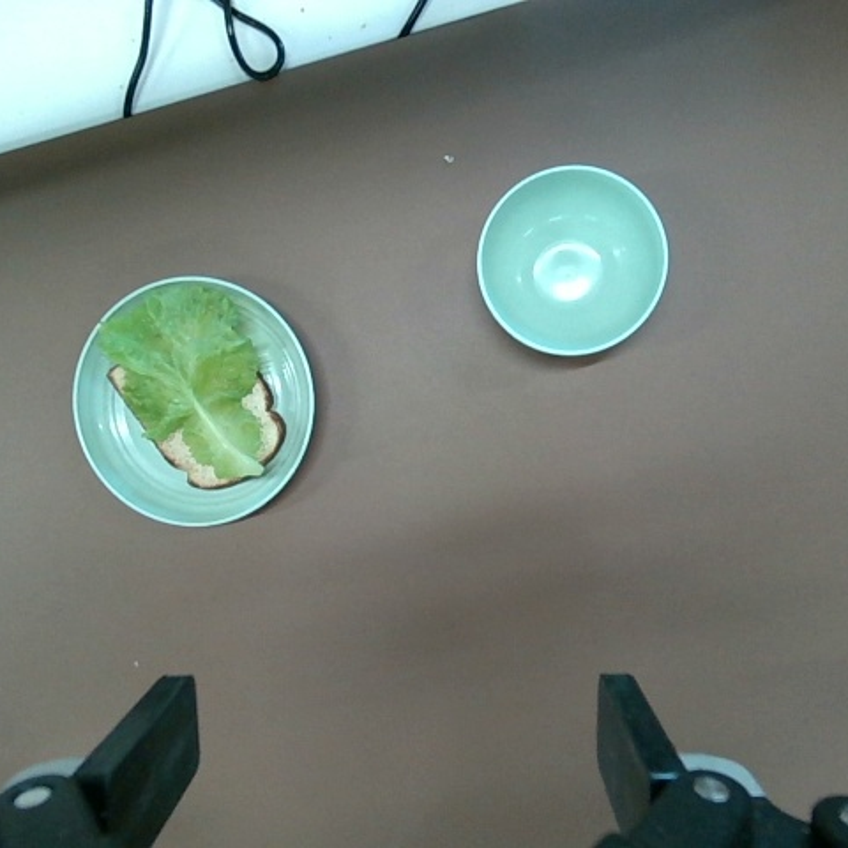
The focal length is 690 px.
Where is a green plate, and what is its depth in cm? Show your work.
Location: (128, 463)
Opposite edges: (73, 401), (313, 401)
Apparent span = 313 - 73 = 240 px
True span ≈ 19.7 cm
Distance from the camera = focal length * true span / apparent span = 690 * 19.7 / 240 = 56.6 cm
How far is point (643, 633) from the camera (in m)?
0.546
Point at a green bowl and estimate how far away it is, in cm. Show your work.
Location: (571, 260)
Opposite edges: (505, 328), (640, 193)
Apparent span = sqrt((640 - 505)^2 + (328 - 193)^2) = 191 px
True span ≈ 13.4 cm
Distance from the camera = focal length * true span / apparent span = 690 * 13.4 / 191 = 48.4 cm
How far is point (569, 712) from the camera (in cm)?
55.3
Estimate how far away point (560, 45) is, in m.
0.536
